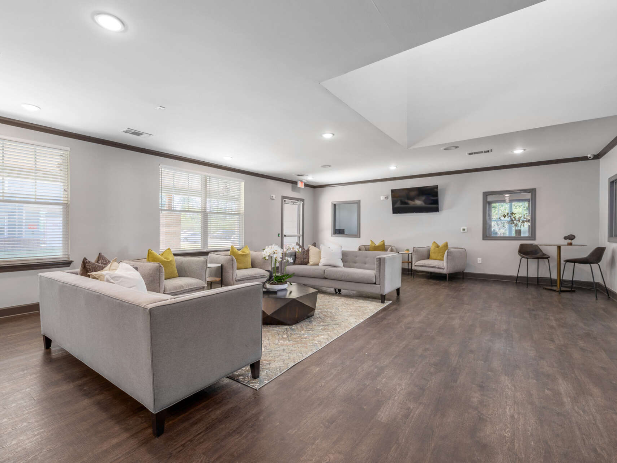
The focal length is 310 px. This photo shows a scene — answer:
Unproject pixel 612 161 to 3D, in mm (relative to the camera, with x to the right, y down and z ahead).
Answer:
(4988, -1146, 5281)

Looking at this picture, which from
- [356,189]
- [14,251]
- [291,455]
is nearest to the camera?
[291,455]

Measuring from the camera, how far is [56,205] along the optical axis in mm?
4086

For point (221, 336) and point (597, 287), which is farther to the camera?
point (597, 287)

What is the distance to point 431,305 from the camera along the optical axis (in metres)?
4.70

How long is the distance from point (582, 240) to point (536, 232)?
72 cm

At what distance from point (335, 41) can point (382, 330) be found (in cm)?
284

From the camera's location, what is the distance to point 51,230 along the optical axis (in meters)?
4.05

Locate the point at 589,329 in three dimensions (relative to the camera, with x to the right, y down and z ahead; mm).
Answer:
(3166, 1106, 3607)

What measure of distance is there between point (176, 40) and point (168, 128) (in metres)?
2.16

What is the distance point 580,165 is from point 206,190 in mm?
7424

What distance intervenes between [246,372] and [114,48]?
2709 mm

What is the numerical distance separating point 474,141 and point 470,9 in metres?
3.49

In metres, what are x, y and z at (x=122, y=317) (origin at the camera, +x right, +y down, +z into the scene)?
(-1.05, 0.48, 1.67)

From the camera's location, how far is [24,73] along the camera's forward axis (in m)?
2.62

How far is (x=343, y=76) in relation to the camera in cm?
292

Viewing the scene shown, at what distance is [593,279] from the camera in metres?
5.57

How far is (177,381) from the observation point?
1.67 metres

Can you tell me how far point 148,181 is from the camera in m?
5.18

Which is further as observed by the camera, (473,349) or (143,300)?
(473,349)

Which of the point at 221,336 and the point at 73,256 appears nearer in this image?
the point at 221,336

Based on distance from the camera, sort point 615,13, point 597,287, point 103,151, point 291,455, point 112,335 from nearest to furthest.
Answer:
point 291,455 → point 112,335 → point 615,13 → point 103,151 → point 597,287

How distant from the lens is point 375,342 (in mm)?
3096
